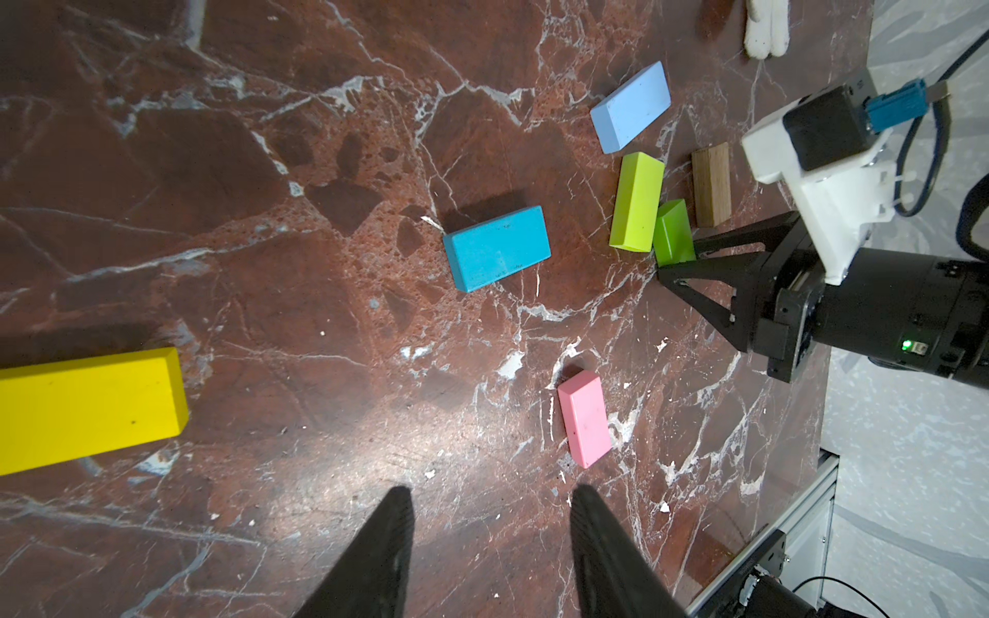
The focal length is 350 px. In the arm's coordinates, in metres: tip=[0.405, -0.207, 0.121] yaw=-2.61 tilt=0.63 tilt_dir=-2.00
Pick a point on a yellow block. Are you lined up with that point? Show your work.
Yellow block: at (121, 406)
Spot straight below the gripper: (390, 384)
Error right in the image: about -0.099 m
Error up in the image: about 0.014 m, ignoring height (the point only appears below the landing spot because of the viewpoint)
Image right, in the arm's axes = (cos(yaw), sin(yaw)) = (cos(-2.61), sin(-2.61)) = (-0.862, -0.507)
Image up, in the arm's axes = (-sin(yaw), cos(yaw)) = (0.507, -0.862)
Move = error right * image right + error up * image up = -0.099 * (-0.862, -0.507) + 0.014 * (0.507, -0.862) = (0.092, 0.038) m
New position = tip + move = (0.405, -0.207) + (0.092, 0.038) = (0.497, -0.169) m
Length of the move = sqrt(0.092^2 + 0.038^2) = 0.100 m
Lined up (within 0.02 m)? 0.100 >= 0.02, so no
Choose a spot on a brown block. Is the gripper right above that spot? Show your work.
Brown block: at (712, 176)
Spot straight below the gripper: (390, 384)
Error right in the image: about 0.261 m
Error up in the image: about 0.124 m
Image right, in the arm's axes = (cos(yaw), sin(yaw)) = (cos(-2.61), sin(-2.61)) = (-0.862, -0.507)
Image up, in the arm's axes = (-sin(yaw), cos(yaw)) = (0.507, -0.862)
Move = error right * image right + error up * image up = 0.261 * (-0.862, -0.507) + 0.124 * (0.507, -0.862) = (-0.162, -0.239) m
New position = tip + move = (0.405, -0.207) + (-0.162, -0.239) = (0.243, -0.446) m
Length of the move = sqrt((-0.162)^2 + (-0.239)^2) = 0.289 m
Lined up (within 0.02 m)? 0.289 >= 0.02, so no
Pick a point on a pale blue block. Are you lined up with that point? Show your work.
Pale blue block: at (633, 106)
Spot straight below the gripper: (390, 384)
Error right in the image: about 0.159 m
Error up in the image: about 0.155 m
Image right, in the arm's axes = (cos(yaw), sin(yaw)) = (cos(-2.61), sin(-2.61)) = (-0.862, -0.507)
Image up, in the arm's axes = (-sin(yaw), cos(yaw)) = (0.507, -0.862)
Move = error right * image right + error up * image up = 0.159 * (-0.862, -0.507) + 0.155 * (0.507, -0.862) = (-0.058, -0.214) m
New position = tip + move = (0.405, -0.207) + (-0.058, -0.214) = (0.347, -0.421) m
Length of the move = sqrt((-0.058)^2 + (-0.214)^2) = 0.222 m
Lined up (within 0.02 m)? 0.222 >= 0.02, so no
